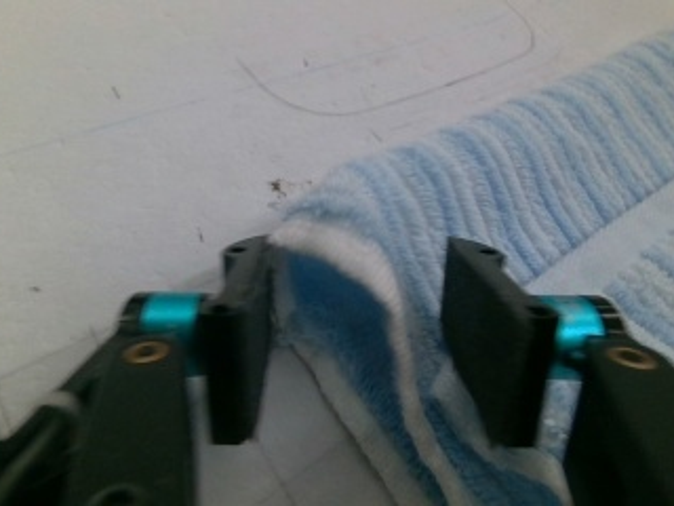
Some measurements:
am i right that point x=154, y=321 is further from camera than the towel at x=544, y=178
(1) Yes (2) No
2
Is it point x=409, y=150 or point x=177, y=258 that's farther from the camera?
(1) point x=409, y=150 (2) point x=177, y=258
1
Which of these is closer to the viewer: point x=338, y=454 or point x=293, y=125?
(1) point x=338, y=454 (2) point x=293, y=125
1
Estimate how far from the lens point x=306, y=57 is.
(1) 47.9 centimetres (2) 33.7 centimetres (3) 16.6 centimetres (4) 23.6 centimetres
3
Length of the straight line joining the towel at x=544, y=178 and point x=338, y=454?
(1) 5.8 centimetres (2) 40.5 centimetres (3) 21.2 centimetres (4) 11.1 centimetres
4
